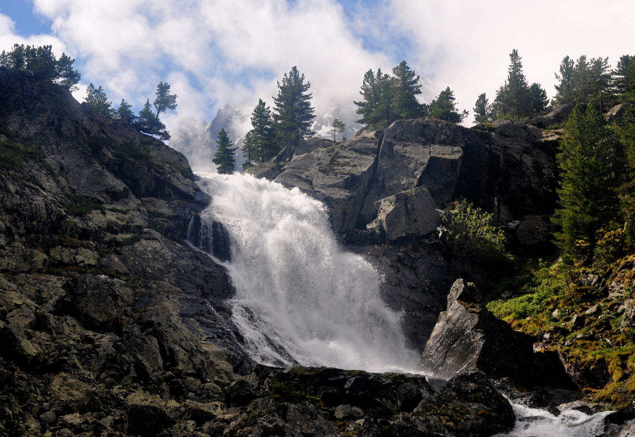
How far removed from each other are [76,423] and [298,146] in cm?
5673

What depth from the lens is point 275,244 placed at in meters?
38.6

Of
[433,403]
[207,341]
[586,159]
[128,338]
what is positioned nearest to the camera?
[433,403]

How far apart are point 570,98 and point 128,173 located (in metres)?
71.5

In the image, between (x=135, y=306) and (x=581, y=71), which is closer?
(x=135, y=306)

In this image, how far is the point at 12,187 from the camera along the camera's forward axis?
25275 millimetres

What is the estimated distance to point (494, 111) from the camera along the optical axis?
68.0 metres

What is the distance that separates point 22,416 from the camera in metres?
9.73

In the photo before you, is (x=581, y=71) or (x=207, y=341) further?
(x=581, y=71)

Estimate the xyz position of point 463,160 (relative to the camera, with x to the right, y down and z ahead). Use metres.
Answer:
(20.13, -8.03, 47.73)

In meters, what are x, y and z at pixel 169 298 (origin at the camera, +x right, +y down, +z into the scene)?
(-11.04, 5.96, 25.94)

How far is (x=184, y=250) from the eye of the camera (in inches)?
1343

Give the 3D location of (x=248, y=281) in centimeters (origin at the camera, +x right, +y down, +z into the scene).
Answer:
(-681, 621, 3449)

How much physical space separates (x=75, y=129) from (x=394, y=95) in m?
49.7

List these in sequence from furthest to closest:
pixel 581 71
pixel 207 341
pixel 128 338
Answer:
1. pixel 581 71
2. pixel 207 341
3. pixel 128 338

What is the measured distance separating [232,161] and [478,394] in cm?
6614

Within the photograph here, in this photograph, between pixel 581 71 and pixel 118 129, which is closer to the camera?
pixel 118 129

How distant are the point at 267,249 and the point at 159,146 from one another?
29958mm

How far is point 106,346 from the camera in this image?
15504 millimetres

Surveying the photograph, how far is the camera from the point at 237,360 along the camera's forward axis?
20684mm

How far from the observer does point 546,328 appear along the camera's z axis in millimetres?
23419

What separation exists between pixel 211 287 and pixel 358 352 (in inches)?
552

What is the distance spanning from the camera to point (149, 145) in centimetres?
5338
